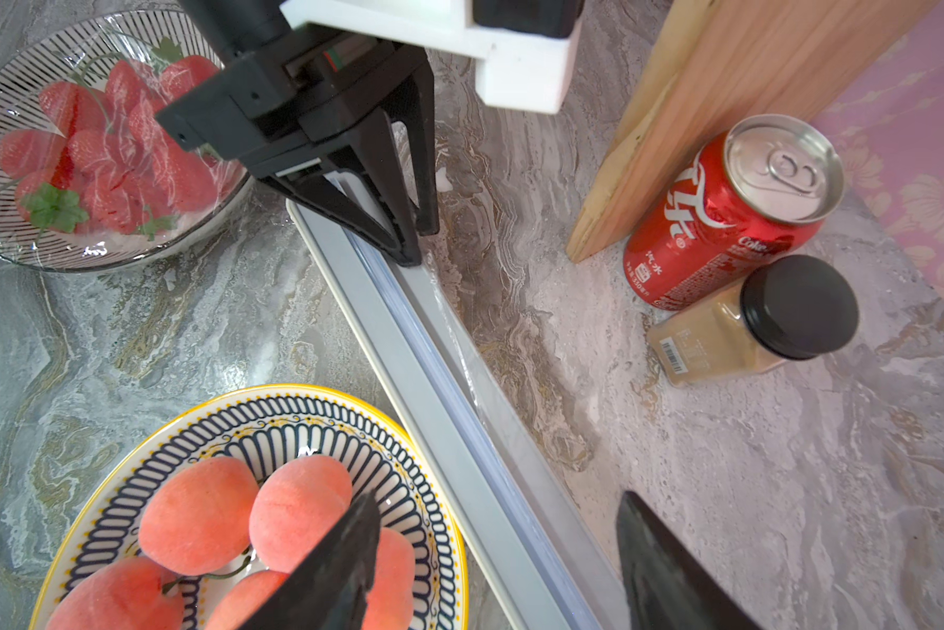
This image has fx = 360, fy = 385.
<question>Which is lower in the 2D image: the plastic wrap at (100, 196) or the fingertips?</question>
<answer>The fingertips are lower in the 2D image.</answer>
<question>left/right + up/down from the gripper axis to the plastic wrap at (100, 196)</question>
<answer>You'd move 24.9 centimetres left and 4.8 centimetres up.</answer>
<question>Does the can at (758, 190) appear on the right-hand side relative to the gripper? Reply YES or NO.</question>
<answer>YES</answer>
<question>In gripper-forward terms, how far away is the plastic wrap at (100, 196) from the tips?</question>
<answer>16.4 centimetres forward.</answer>
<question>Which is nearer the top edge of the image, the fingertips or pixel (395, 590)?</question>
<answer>The fingertips are closer to the top edge than pixel (395, 590).</answer>
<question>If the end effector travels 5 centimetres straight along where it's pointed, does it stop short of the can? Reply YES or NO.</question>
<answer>YES</answer>
